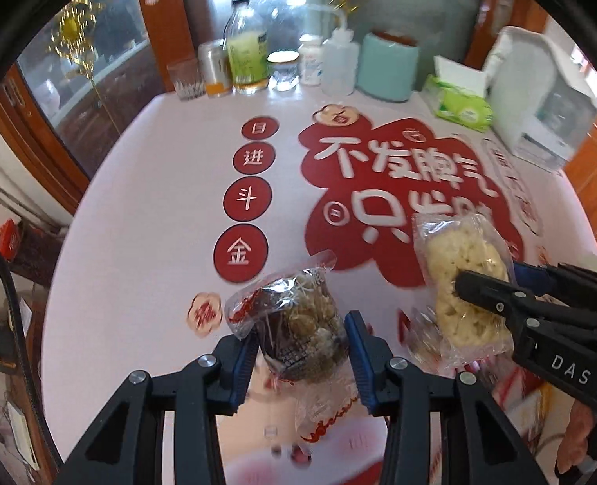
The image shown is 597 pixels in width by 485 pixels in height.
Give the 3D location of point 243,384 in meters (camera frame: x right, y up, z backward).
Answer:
(-0.020, -0.051, -0.075)

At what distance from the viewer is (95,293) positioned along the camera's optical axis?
8.12 inches

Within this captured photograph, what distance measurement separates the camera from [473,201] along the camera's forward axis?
263mm

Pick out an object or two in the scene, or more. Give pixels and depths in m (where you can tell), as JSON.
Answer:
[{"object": "white squeeze bottle", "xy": [340, 63], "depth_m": 0.322}, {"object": "teal canister", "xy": [387, 67], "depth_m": 0.307}, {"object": "green tissue box", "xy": [457, 104], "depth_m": 0.313}, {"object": "table", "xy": [144, 210], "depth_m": 0.257}, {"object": "small jar", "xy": [283, 69], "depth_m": 0.351}, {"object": "glass", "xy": [184, 83]}]

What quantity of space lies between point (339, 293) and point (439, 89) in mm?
411

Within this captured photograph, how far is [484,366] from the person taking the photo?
167 millimetres

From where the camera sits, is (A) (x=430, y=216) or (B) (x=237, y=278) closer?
(B) (x=237, y=278)

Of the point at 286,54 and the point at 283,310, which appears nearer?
the point at 283,310

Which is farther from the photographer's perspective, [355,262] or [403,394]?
[355,262]

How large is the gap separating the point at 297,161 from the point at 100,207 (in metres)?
0.29

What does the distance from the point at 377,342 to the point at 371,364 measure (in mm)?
15

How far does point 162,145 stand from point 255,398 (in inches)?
14.45

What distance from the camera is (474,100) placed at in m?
0.30

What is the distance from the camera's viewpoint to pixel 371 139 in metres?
0.31

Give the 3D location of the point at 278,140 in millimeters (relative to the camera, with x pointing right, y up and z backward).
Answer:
(-27, 138, -305)

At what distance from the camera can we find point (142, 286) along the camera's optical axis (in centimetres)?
21.2

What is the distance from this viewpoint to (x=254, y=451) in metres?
0.14

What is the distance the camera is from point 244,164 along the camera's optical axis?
0.931 feet
